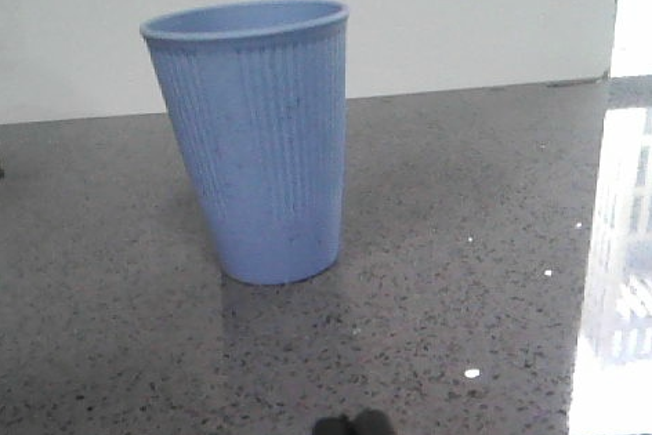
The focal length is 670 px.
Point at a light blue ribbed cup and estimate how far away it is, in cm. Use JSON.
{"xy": [249, 73], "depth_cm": 24.6}
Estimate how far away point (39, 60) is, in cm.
54.3
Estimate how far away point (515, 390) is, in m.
0.23
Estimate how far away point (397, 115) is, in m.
0.51
